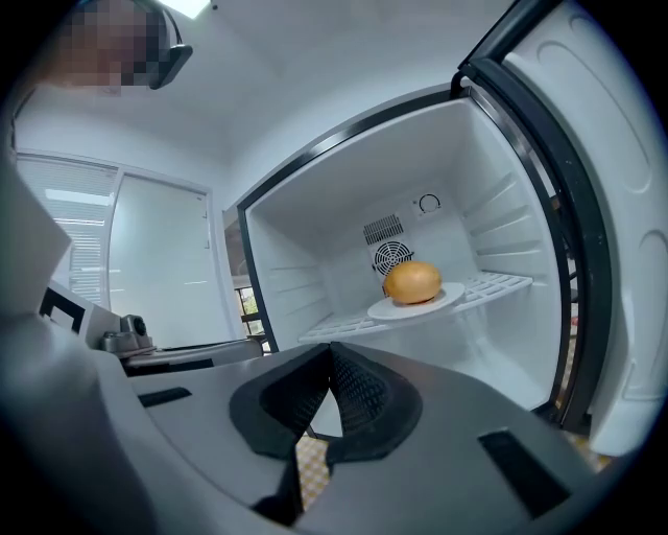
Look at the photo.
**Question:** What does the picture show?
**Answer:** A gripper faces an open white refrigerator-like compartment with a rounded yellow-orange item on a white plate on its shelf.

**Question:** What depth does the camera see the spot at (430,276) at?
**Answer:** 19.7 centimetres

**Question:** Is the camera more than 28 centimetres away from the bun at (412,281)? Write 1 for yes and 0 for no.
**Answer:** 0

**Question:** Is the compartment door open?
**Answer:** Yes, the compartment door is open.

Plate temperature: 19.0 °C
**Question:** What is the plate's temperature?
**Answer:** The plate's temperature is 19.0 °C.

